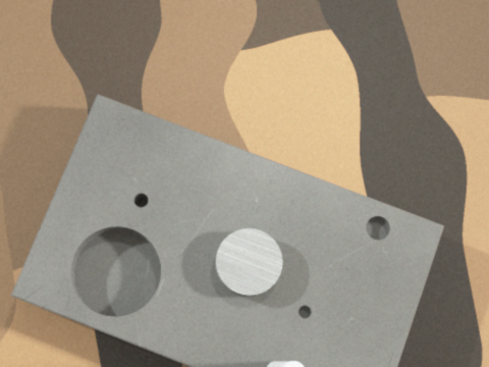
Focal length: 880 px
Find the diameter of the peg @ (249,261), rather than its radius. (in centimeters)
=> 2.3 cm
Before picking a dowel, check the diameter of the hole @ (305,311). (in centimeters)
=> 0.5 cm
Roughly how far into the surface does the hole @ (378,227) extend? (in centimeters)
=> 0.4 cm
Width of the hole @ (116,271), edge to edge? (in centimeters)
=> 3.1 cm
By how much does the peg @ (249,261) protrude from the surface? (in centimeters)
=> 0.8 cm
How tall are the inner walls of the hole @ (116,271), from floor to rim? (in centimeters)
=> 0.9 cm
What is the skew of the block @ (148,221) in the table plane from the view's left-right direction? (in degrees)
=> 21°
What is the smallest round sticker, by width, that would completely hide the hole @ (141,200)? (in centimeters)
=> 0.5 cm
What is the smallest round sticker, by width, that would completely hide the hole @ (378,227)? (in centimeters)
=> 0.9 cm
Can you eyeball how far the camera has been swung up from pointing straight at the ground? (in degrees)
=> 12°
